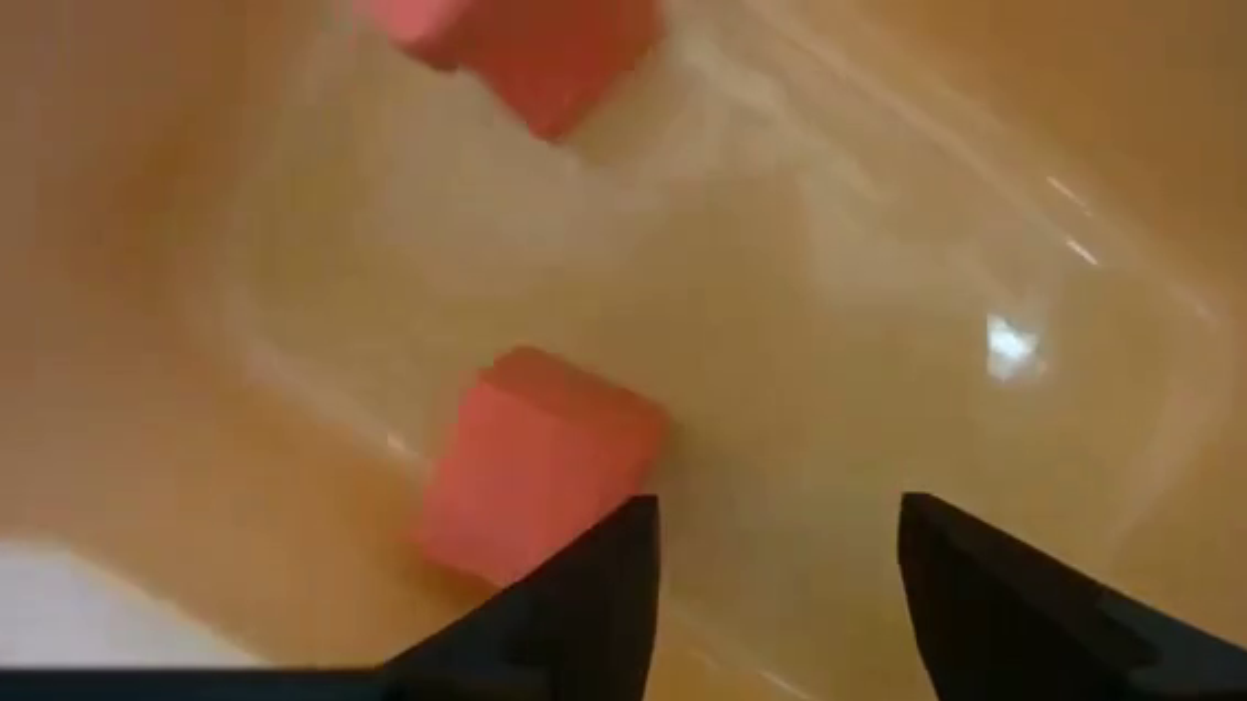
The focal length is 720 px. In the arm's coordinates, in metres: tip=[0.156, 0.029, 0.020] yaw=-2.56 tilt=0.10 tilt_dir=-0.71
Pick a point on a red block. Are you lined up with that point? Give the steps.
Red block: pixel (556, 444)
Going straight down, the gripper lands at: (768, 457)
Gap right in the image ~ -0.036 m
Gap up in the image ~ 0.009 m
Image right, in the arm's axes = (cos(yaw), sin(yaw)) = (cos(-2.56), sin(-2.56)) = (-0.836, -0.549)
Image up, in the arm's axes = (-sin(yaw), cos(yaw)) = (0.549, -0.836)
Move = gap right * image right + gap up * image up = -0.036 * (-0.836, -0.549) + 0.009 * (0.549, -0.836) = (0.035, 0.012) m
Target = tip + move = (0.156, 0.029) + (0.035, 0.012) = (0.191, 0.041) m
Length of the move = sqrt(0.035**2 + 0.012**2) = 0.037 m
Lined up (within 0.02 m)? 0.037 >= 0.02, so no
